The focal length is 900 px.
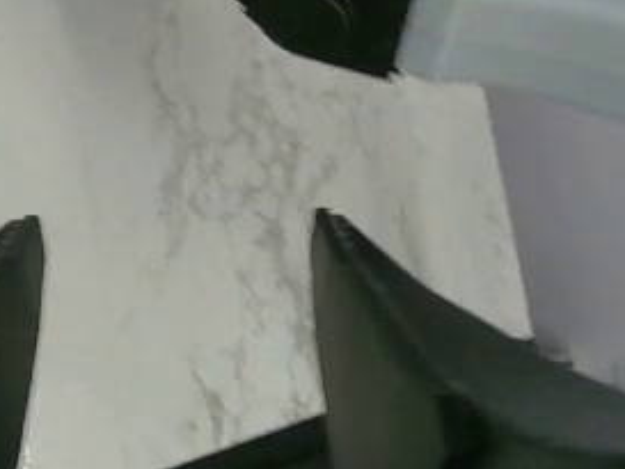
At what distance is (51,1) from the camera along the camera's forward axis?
450 millimetres

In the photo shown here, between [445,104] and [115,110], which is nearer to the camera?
[115,110]

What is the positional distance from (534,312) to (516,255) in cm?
10.1

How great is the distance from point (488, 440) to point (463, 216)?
74.2 cm

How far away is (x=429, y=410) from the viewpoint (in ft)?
0.269

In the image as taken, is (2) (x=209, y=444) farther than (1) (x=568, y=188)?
No

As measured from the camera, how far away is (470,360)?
0.310 feet

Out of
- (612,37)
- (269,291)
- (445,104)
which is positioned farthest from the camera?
(445,104)

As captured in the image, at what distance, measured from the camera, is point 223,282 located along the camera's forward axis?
0.535m

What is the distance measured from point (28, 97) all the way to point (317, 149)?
24.7cm

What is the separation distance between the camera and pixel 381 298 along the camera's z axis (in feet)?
0.366

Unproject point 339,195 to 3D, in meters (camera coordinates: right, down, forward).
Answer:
(0.018, -0.029, 0.649)

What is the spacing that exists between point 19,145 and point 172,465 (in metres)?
0.187

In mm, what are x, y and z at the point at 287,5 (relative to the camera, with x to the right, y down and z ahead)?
(-9, -86, 334)

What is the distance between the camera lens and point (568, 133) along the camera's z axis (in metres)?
0.910

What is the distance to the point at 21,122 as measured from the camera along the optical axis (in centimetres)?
42.6

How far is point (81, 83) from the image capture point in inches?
18.14

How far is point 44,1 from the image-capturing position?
17.55 inches

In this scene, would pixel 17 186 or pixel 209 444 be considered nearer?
pixel 17 186

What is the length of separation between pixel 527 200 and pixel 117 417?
0.591m

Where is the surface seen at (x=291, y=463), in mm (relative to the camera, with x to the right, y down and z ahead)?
(-14, 136, 563)

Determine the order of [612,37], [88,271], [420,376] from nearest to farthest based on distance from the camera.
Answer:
[420,376] < [612,37] < [88,271]

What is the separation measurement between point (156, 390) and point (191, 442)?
0.124 feet
